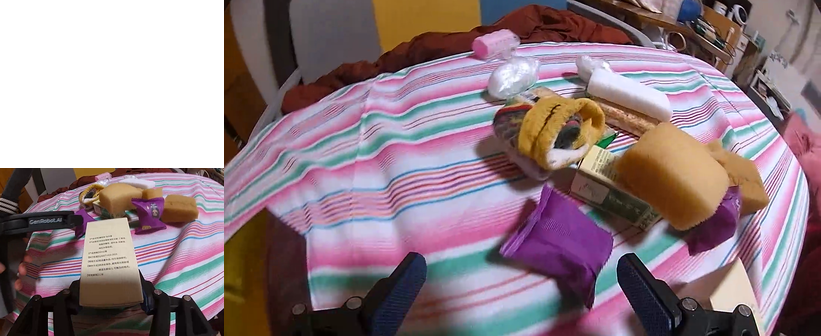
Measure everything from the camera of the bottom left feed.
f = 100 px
(1) Would a 3 cm slot accommodate the cream box near (110, 261) widthwise? Return a boolean.
Solution: False
